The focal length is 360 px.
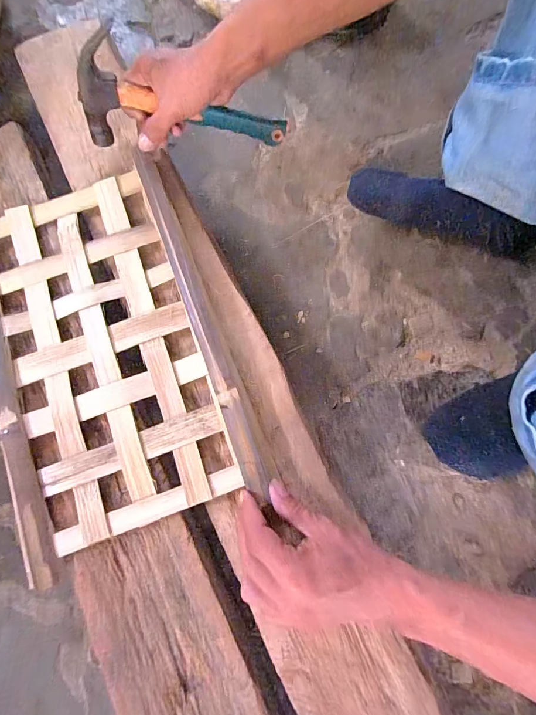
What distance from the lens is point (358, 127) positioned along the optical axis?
0.49 meters

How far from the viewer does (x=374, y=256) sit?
0.44 metres

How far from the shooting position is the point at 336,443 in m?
0.39

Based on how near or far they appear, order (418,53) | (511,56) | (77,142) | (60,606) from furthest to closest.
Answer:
1. (418,53)
2. (77,142)
3. (60,606)
4. (511,56)

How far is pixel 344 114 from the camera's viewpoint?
1.625 feet

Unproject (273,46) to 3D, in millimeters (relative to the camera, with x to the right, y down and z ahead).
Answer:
(5, -269, 307)

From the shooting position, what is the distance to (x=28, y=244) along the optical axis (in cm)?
36.7

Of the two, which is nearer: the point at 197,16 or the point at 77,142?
the point at 77,142

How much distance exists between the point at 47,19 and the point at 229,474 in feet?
2.28

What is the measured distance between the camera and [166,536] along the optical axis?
32.6 centimetres

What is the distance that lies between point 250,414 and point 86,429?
156mm

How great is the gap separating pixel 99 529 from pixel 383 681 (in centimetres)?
26.8

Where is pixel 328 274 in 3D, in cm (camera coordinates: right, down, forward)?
(7.1, -10.0, 43.5)

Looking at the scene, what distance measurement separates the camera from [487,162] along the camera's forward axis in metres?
0.35

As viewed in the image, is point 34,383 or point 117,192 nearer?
point 34,383

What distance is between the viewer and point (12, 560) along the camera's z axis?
34.8cm

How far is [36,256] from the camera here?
0.37 m

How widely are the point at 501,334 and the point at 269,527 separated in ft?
1.15

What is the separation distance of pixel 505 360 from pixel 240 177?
1.279 ft

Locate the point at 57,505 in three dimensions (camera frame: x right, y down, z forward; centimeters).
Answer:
(-19.3, 13.5, 32.7)

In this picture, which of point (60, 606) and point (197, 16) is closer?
point (60, 606)

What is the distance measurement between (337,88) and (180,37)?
0.24 m

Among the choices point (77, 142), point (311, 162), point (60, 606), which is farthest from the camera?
point (311, 162)
